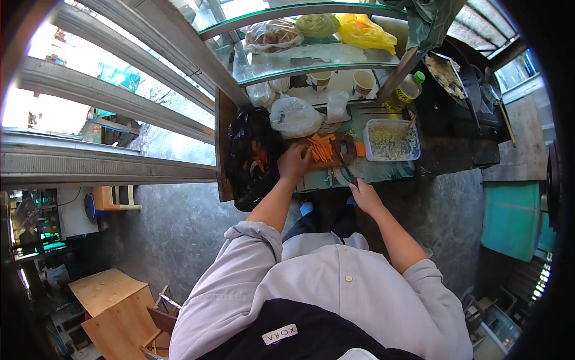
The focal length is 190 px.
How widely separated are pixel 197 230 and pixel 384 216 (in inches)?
60.12

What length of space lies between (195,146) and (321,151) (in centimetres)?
125.9

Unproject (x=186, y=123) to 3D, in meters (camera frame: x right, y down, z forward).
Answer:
(-0.235, -0.155, 0.403)

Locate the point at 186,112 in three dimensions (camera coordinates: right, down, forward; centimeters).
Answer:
(-93.5, -73.4, 157.4)

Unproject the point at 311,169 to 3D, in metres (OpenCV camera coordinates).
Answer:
(0.105, -0.053, 0.609)

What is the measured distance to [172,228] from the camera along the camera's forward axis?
1541 mm

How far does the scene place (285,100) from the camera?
0.506 metres

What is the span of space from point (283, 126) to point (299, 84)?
0.664ft

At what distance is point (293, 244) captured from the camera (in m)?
0.475

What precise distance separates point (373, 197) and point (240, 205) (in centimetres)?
39.2

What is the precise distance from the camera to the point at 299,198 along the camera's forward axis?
1.341 metres

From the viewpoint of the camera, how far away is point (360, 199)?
47.7 centimetres

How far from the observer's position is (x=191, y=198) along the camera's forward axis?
1.507m

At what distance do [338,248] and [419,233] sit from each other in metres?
1.471

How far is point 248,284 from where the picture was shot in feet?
0.765

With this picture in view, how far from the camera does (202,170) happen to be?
0.442 metres

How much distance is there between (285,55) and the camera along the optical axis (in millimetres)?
531

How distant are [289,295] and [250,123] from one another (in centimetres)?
42.0
